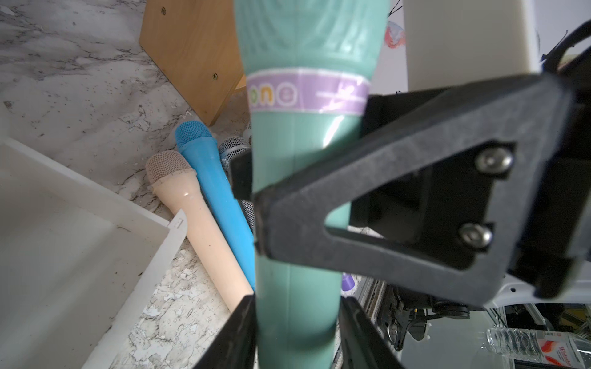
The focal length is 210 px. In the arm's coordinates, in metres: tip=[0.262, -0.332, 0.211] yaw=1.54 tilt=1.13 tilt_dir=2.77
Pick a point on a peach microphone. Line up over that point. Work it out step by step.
Peach microphone: at (205, 230)
Spot straight below the gripper: (298, 305)
Gap right in the picture ~ -0.021 m
Gap up in the picture ~ 0.074 m
Picture right, in the arm's axes = (cos(yaw), sin(yaw)) = (cos(1.54), sin(1.54)) = (0.031, 1.000)
Picture up, in the arm's axes = (-sin(yaw), cos(yaw)) = (-1.000, 0.031)
Move = gap right * picture right + gap up * picture up = -0.021 * (0.031, 1.000) + 0.074 * (-1.000, 0.031) = (-0.075, -0.019) m
Target = tip + move = (0.262, -0.332) + (-0.075, -0.019) = (0.187, -0.351) m
Distance to move = sqrt((-0.075)**2 + (-0.019)**2) = 0.077 m
Lined up before the move (within 0.02 m)? 0.077 >= 0.02, so no
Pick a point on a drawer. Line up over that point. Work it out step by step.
Drawer: at (64, 255)
Spot straight below the gripper: (298, 305)
Gap right in the picture ~ -0.126 m
Gap up in the picture ~ 0.042 m
Picture right, in the arm's axes = (cos(yaw), sin(yaw)) = (cos(1.54), sin(1.54)) = (0.031, 1.000)
Picture up, in the arm's axes = (-sin(yaw), cos(yaw)) = (-1.000, 0.031)
Move = gap right * picture right + gap up * picture up = -0.126 * (0.031, 1.000) + 0.042 * (-1.000, 0.031) = (-0.046, -0.125) m
Target = tip + move = (0.262, -0.332) + (-0.046, -0.125) = (0.216, -0.457) m
Distance to move = sqrt((-0.046)**2 + (-0.125)**2) = 0.133 m
Lined up before the move (within 0.02 m)? 0.133 >= 0.02, so no
